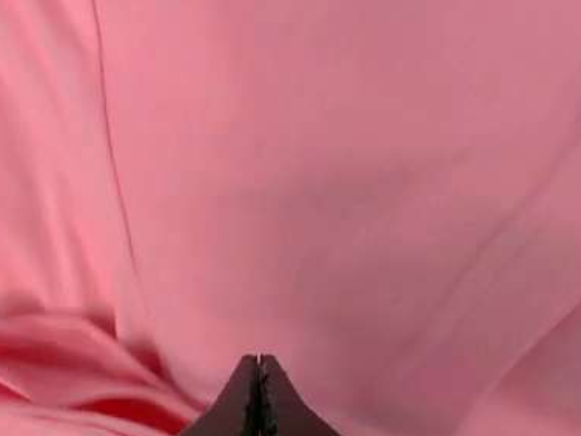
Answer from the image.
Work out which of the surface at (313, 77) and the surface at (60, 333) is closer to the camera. Depth-wise, of the surface at (313, 77) and the surface at (60, 333), the nearer is the surface at (313, 77).
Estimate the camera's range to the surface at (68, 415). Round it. The distance between the camera and the surface at (68, 415) comes out to 8 in.
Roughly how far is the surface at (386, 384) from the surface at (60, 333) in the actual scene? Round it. Between the surface at (386, 384) and the surface at (60, 333), the distance is 4 in.
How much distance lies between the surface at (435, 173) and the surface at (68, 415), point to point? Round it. The real-world distance between the surface at (435, 173) and the surface at (68, 415) is approximately 6 in.
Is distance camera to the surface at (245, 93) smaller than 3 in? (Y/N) N
